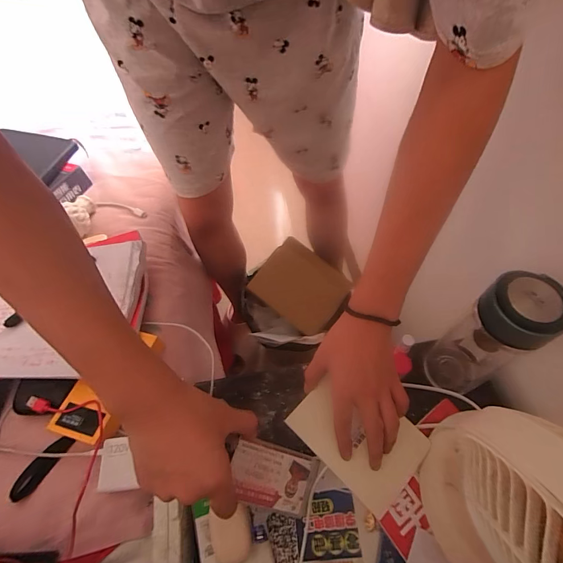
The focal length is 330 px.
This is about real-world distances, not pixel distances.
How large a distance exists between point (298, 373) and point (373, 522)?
19.4 cm

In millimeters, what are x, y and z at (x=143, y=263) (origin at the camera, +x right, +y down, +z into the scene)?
(-207, -26, 520)

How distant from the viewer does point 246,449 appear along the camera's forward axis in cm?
33.1

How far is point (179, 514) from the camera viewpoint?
34.3 centimetres

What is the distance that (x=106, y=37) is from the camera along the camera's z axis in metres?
0.430

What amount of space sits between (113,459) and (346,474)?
266mm

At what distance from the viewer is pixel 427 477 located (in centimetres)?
35.9

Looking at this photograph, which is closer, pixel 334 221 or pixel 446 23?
pixel 446 23

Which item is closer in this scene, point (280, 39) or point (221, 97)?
point (280, 39)

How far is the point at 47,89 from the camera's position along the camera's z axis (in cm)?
135.2

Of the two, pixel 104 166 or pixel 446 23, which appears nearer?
pixel 446 23

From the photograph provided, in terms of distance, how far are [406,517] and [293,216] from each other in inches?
76.75

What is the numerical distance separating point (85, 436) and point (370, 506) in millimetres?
339

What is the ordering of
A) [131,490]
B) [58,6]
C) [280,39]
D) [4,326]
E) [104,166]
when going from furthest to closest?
[58,6]
[104,166]
[4,326]
[280,39]
[131,490]

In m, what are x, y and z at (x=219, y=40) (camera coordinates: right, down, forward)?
(-0.073, -0.292, 0.417)

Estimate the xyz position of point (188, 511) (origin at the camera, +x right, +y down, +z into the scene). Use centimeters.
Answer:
(-10.0, 25.2, 36.1)

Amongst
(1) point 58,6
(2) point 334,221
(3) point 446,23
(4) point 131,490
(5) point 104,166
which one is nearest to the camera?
(3) point 446,23

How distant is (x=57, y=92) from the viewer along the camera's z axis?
1376mm

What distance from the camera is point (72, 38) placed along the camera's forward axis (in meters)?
1.414

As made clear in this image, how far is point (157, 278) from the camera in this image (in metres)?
0.544

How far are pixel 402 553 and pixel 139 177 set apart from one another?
0.748 m

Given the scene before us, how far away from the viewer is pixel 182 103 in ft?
1.524

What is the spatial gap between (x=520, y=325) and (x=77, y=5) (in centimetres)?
189.9
